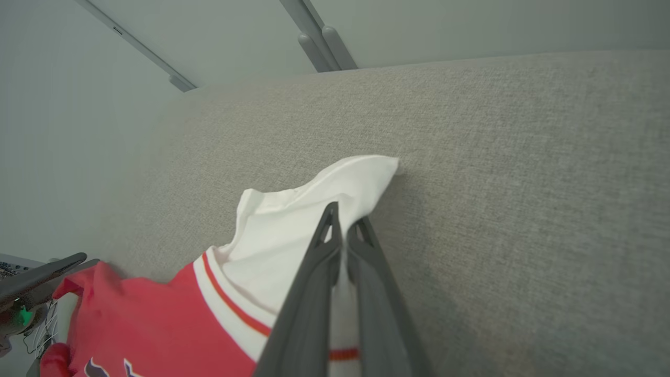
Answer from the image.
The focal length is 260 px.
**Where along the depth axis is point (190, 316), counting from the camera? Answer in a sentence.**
Point (190, 316) is at a depth of 14.9 cm.

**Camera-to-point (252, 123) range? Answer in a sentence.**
Measured from the camera, point (252, 123) is 25.0 cm away.

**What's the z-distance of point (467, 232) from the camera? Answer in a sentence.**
Seen from the camera, point (467, 232) lies at a depth of 11.0 cm.

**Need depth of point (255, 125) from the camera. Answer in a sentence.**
Point (255, 125) lies at roughly 24.5 cm from the camera.

